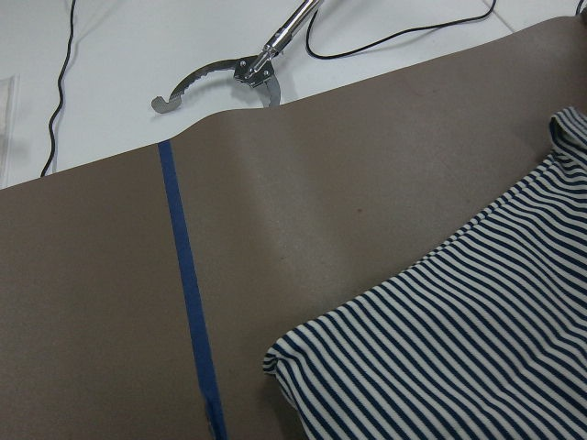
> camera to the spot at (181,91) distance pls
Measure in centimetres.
That's 50.0 cm.
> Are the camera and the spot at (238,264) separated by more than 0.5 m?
no
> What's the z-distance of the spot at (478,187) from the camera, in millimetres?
Approximately 286 mm.
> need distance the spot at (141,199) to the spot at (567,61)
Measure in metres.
Roughly 0.345 m in a straight line.
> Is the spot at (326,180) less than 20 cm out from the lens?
no
